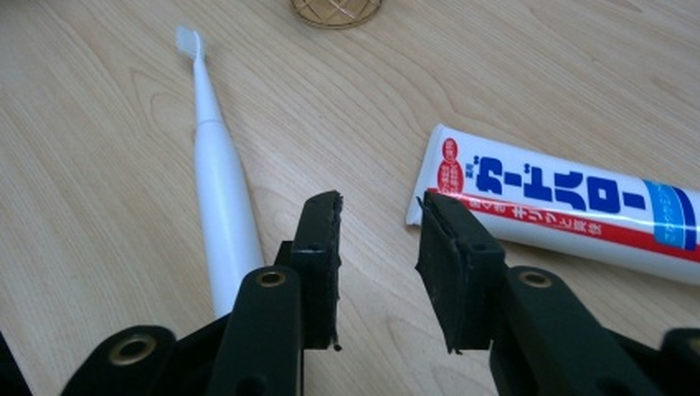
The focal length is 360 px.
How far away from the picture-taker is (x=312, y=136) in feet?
0.69

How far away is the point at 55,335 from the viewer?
167mm

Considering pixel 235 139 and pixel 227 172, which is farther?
pixel 235 139

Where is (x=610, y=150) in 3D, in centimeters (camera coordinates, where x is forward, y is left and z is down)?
(20.2, -14.8, -2.7)

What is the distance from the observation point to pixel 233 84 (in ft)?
0.76

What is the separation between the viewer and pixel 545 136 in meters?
0.21

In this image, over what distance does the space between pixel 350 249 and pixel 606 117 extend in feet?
0.57

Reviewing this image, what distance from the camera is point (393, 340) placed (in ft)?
0.53

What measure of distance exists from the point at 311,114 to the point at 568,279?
16.4cm

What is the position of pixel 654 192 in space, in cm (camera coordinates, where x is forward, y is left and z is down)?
(15.3, -13.1, -0.2)

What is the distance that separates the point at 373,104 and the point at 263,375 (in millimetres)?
193

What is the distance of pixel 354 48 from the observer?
24.2 cm

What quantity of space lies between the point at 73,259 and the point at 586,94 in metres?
0.31

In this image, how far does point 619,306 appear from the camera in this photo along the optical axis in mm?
166

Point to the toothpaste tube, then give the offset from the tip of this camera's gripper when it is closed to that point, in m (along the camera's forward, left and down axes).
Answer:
(562, 212), offset (0.045, -0.085, 0.000)

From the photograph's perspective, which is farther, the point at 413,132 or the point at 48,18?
the point at 48,18

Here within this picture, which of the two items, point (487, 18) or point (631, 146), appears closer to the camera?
point (631, 146)

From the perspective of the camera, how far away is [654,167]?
0.20 meters
